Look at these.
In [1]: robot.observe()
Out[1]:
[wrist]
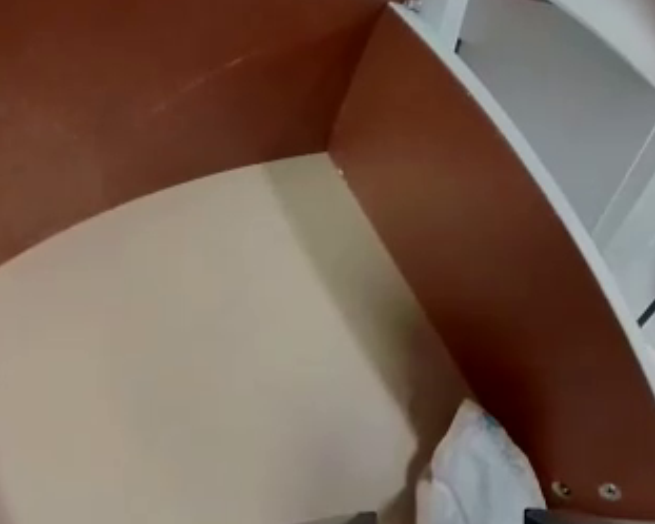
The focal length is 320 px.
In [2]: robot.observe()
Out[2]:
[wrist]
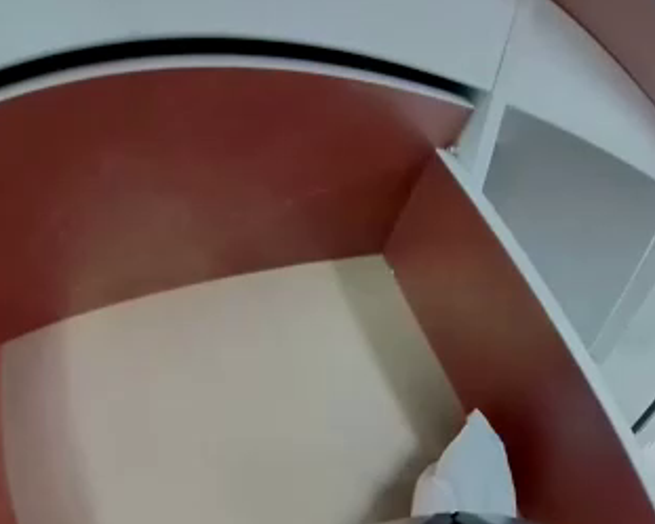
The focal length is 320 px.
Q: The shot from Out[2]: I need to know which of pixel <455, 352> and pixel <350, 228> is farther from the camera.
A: pixel <350, 228>
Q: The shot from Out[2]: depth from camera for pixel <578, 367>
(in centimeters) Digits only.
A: 10.5
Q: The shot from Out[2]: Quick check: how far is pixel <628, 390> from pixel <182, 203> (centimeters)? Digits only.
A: 122.4
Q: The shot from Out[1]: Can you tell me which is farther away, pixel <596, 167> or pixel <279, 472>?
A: pixel <596, 167>
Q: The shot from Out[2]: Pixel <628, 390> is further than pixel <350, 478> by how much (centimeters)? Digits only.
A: 52.7
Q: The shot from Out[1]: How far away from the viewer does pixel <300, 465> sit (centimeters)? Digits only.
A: 11.5
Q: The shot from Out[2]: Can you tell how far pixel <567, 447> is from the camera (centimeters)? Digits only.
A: 10.5
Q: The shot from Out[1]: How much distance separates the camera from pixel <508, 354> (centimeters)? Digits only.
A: 12.0
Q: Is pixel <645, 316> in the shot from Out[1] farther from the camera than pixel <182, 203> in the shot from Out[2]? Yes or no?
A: yes
